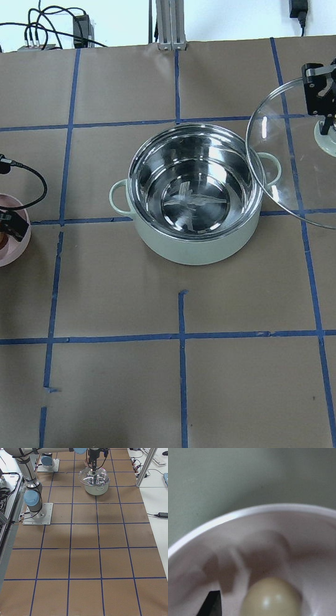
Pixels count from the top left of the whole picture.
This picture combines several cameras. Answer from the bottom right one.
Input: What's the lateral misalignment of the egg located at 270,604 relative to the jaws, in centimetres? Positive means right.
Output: -1.0
